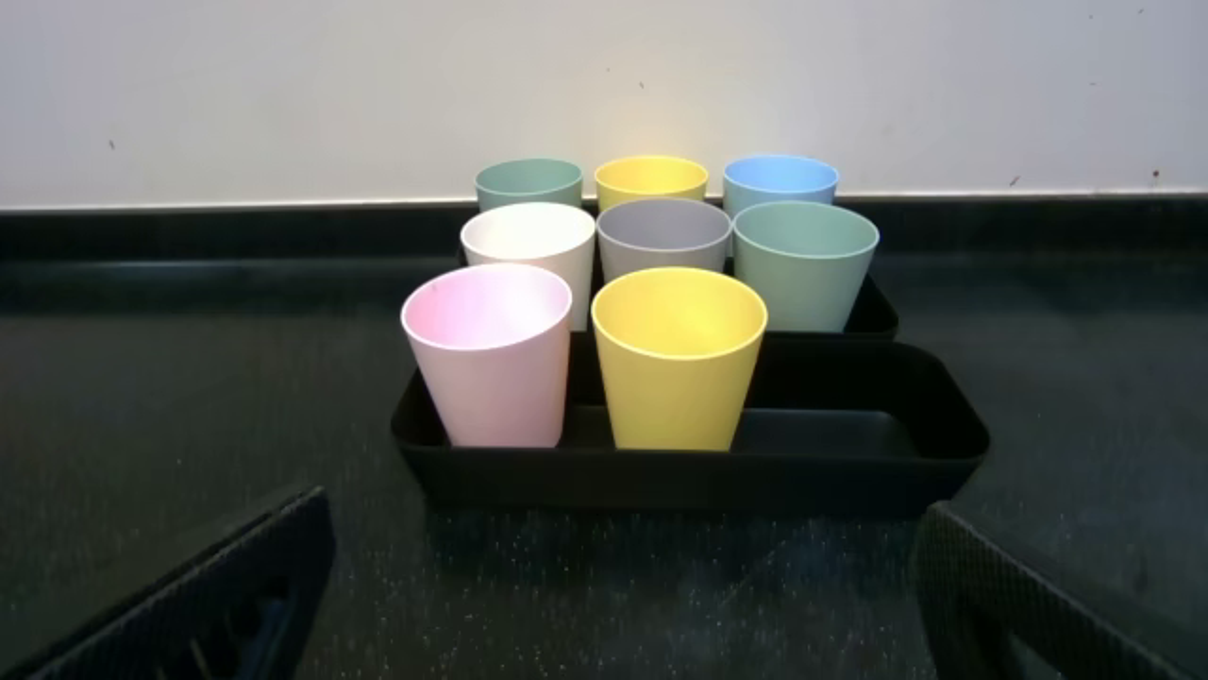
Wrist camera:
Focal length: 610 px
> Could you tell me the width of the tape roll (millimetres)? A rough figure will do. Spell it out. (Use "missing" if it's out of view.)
missing
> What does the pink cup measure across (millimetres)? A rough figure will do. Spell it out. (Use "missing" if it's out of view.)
Sixty-six millimetres.
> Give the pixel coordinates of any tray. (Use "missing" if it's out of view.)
<699, 478>
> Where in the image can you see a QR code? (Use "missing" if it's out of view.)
missing
